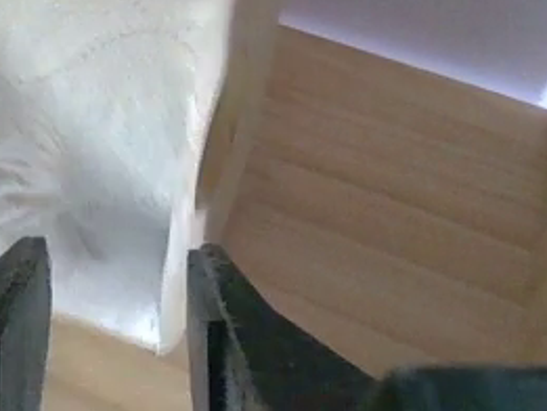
Query: What's the range from the camera to the point at (x=309, y=164) (cm)? A rough figure will do. Format: JSON
Result: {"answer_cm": 28}
Query: What's the range from the camera to the point at (x=439, y=172) (cm)? A rough figure will do. Format: JSON
Result: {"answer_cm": 29}
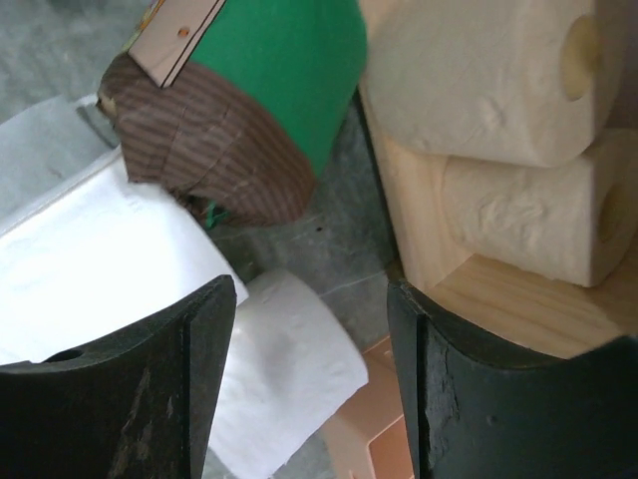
Query: What's the range from the camera to the point at (x=153, y=71) (cm)? A rough figure will do. Format: JSON
Result: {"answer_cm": 15}
Query: What's the range from the camera to the point at (x=171, y=284) (cm)? A rough figure will do. Format: JSON
Result: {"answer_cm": 18}
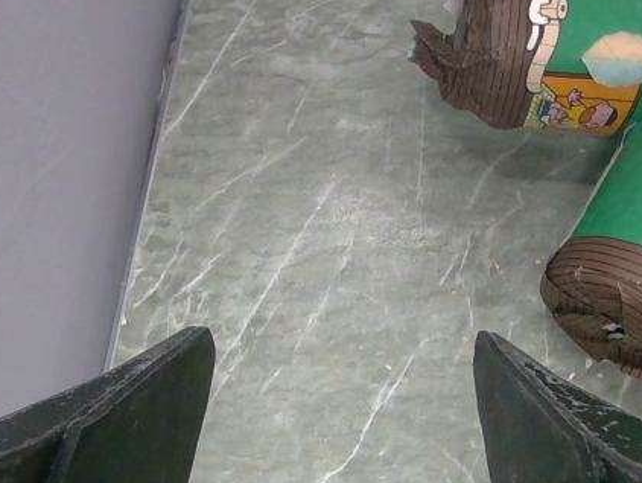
Query: What's the range from the camera to the point at (x=399, y=209) (cm)? A rough figure will do. Format: JSON
Result: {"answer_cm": 40}
Query: What's the range from the camera to the point at (x=127, y=197) (cm)? A rough figure will do. Format: JSON
Result: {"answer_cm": 43}
